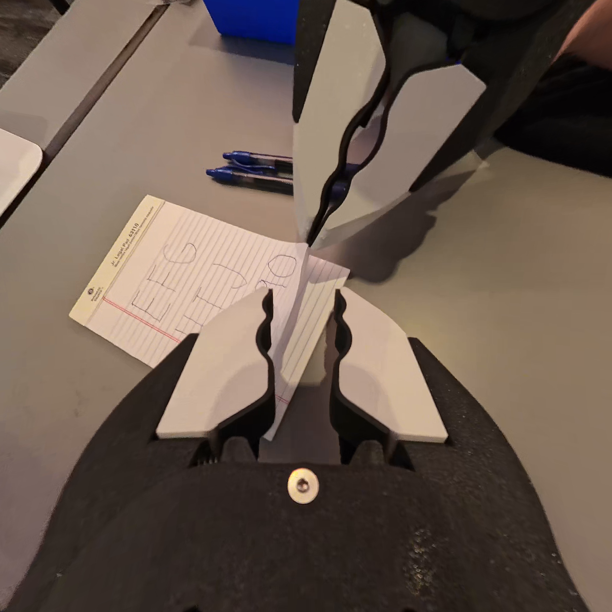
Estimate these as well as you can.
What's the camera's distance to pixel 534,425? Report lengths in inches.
5.7 in
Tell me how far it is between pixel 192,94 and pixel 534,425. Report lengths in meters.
0.400 m
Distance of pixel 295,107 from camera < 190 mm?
Yes
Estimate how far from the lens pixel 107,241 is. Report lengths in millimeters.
237 mm
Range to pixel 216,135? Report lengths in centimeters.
24.7 cm
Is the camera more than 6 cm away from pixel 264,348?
Yes
